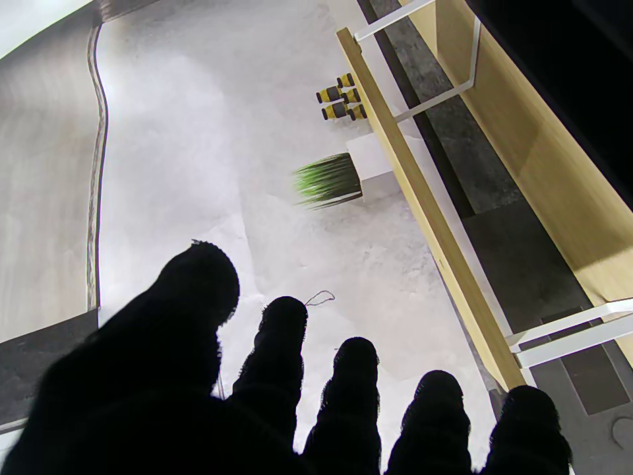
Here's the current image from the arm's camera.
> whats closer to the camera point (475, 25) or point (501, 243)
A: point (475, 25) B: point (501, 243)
A
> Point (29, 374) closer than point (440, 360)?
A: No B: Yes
A
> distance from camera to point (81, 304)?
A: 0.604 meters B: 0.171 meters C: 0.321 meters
A
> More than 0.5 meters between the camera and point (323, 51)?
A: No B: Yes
B
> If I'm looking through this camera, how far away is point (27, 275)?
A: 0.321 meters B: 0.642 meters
B
